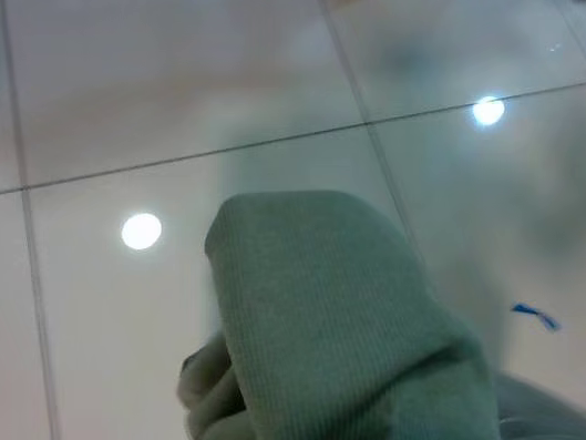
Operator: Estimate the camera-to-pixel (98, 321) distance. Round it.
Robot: 65 cm.
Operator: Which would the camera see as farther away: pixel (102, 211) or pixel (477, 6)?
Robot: Pixel (477, 6).
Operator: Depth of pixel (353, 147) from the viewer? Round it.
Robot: 79 cm.
